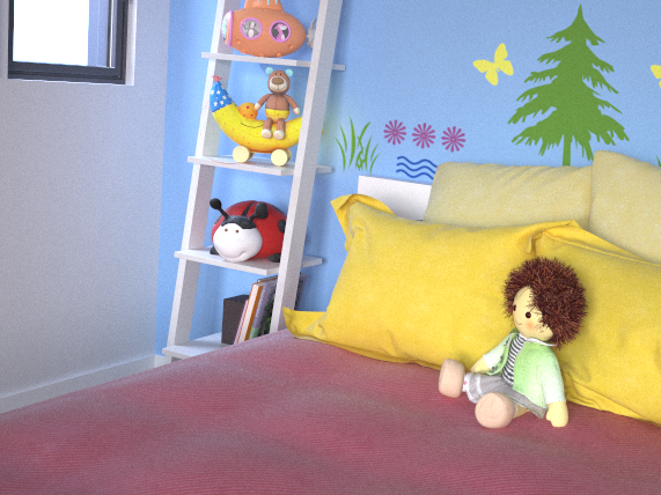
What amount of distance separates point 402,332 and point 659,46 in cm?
104

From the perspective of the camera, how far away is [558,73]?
9.01ft

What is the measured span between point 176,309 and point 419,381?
1202 millimetres

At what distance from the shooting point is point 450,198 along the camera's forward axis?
265 centimetres

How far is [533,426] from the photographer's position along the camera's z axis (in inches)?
76.1

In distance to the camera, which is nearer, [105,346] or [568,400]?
[568,400]

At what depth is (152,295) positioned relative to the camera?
11.8ft

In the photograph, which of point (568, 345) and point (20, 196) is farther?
point (20, 196)

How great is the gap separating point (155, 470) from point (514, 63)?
167 cm

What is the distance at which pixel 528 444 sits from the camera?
71.8 inches

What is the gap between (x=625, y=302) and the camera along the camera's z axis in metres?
2.01

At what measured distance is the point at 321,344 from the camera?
2413mm

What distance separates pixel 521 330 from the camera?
2005 millimetres

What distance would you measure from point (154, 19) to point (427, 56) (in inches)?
38.4

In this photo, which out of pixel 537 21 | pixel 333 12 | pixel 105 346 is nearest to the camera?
pixel 537 21

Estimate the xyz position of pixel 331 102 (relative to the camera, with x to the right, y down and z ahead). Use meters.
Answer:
(0.01, -0.44, 3.15)

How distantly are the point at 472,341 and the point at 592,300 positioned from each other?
0.28 meters

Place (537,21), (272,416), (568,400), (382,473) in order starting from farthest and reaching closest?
(537,21), (568,400), (272,416), (382,473)

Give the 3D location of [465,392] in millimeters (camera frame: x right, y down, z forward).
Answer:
(272, 292, 2041)

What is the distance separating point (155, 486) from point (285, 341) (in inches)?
35.4

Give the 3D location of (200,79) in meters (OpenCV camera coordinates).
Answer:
(-0.42, -0.55, 3.41)

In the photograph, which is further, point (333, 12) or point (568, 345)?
point (333, 12)

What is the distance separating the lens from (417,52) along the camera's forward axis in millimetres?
2973
